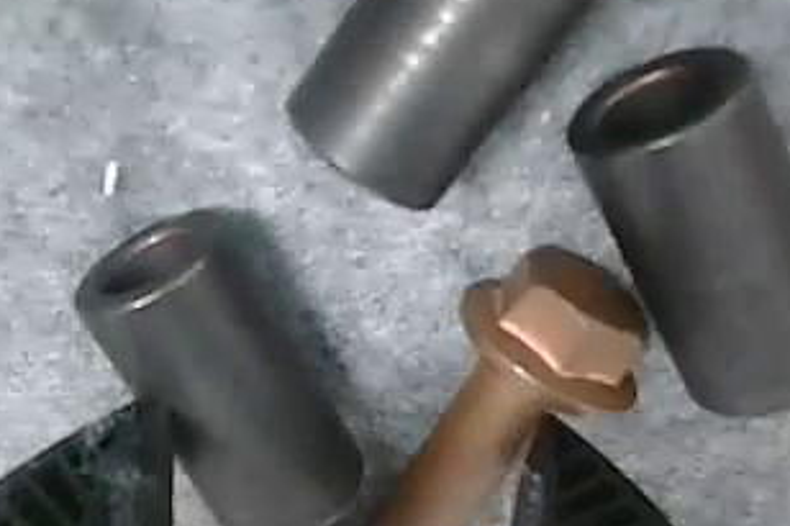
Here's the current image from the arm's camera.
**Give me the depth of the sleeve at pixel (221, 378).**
11.6 cm.

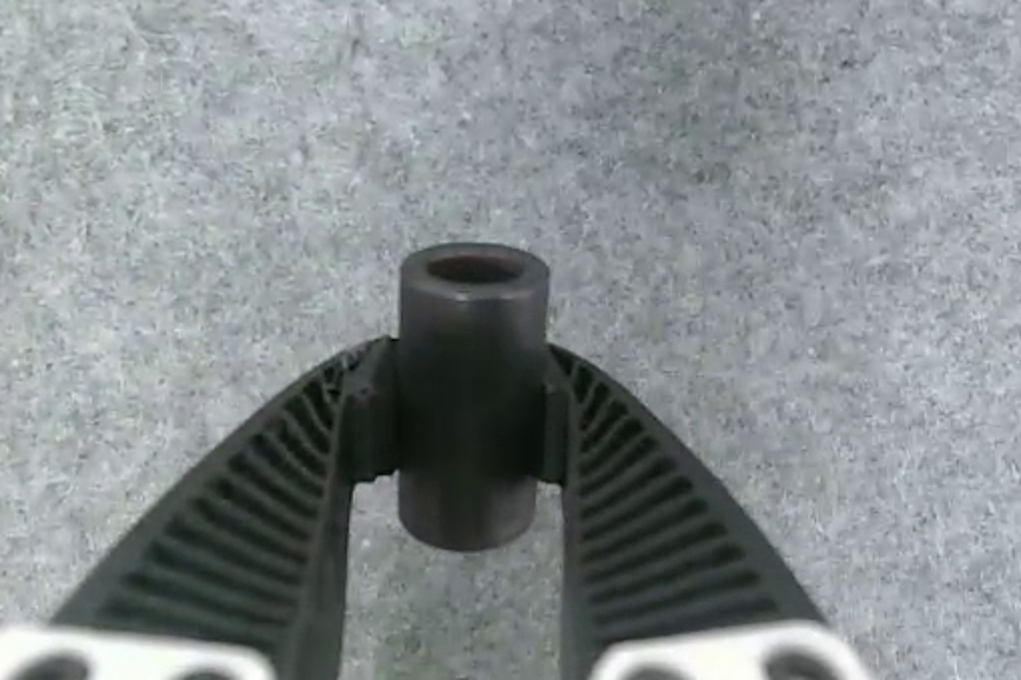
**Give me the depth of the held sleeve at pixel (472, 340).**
11.9 cm.

